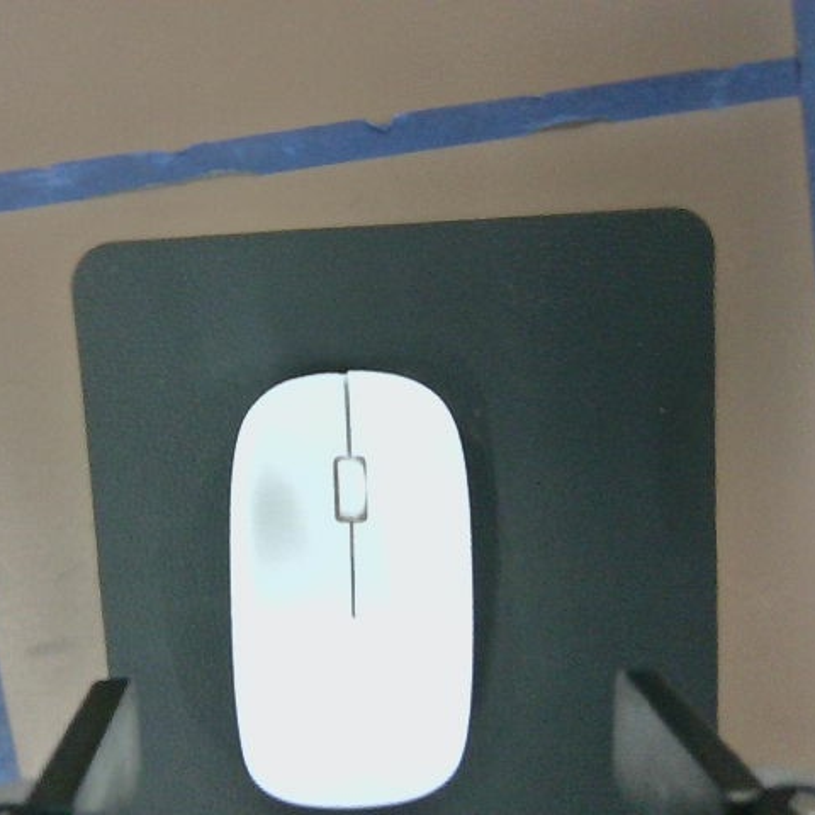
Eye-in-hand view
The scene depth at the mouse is 20.5 cm.
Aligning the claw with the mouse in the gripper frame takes 0.3 cm to the left and 3.5 cm up.
